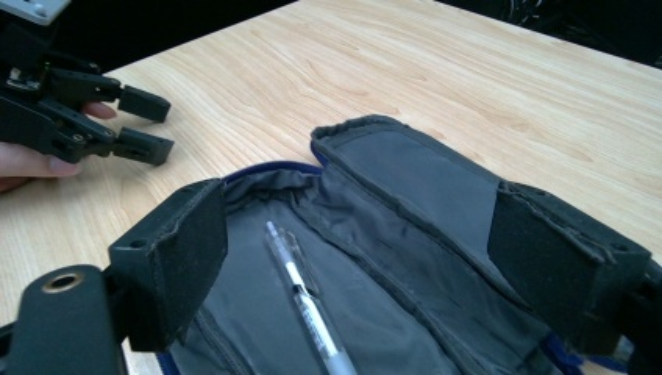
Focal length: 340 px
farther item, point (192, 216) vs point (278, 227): Point (278, 227)
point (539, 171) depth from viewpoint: 0.257 m
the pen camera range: 0.182 m
